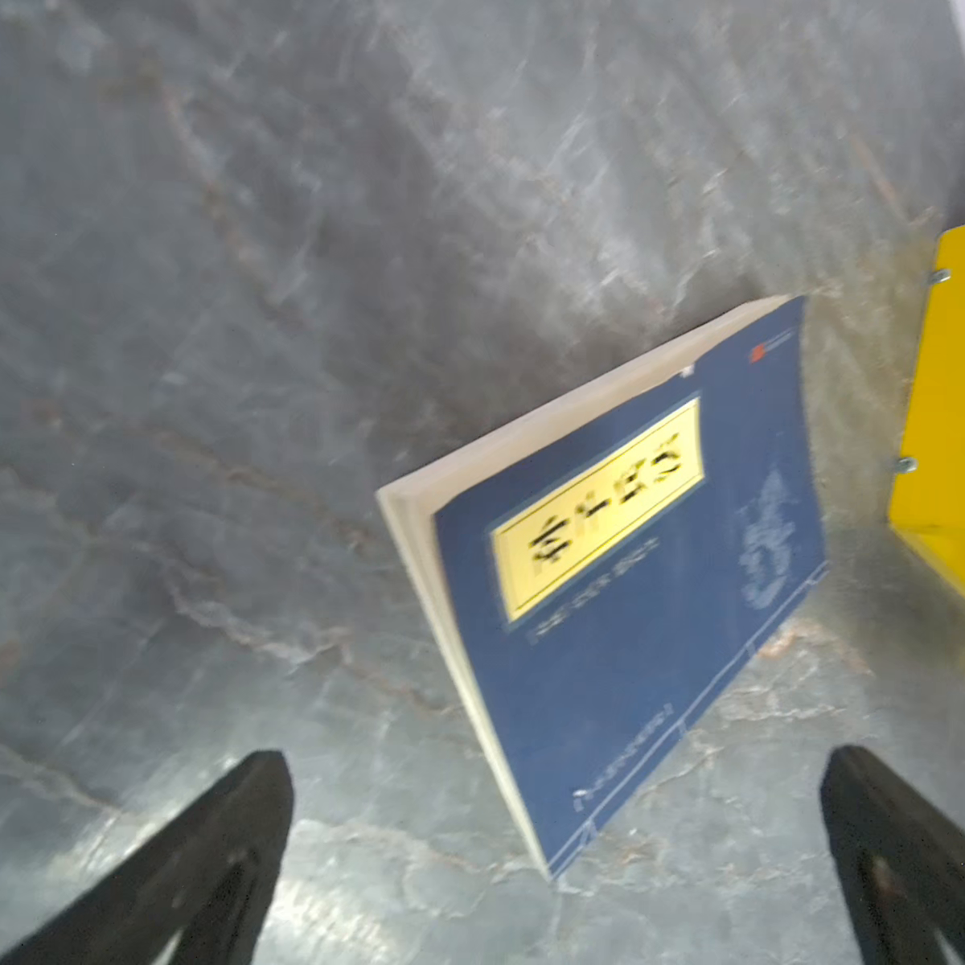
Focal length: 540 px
I need the offset from my fingertips to the yellow label at x=623, y=490 along my own left/right, up/down and forward/back axes. 28 mm right, 3 mm up, 95 mm forward.
Where is the fanned book at x=612, y=540 left-right relative to the gripper fingers, and how far? 24 mm right.
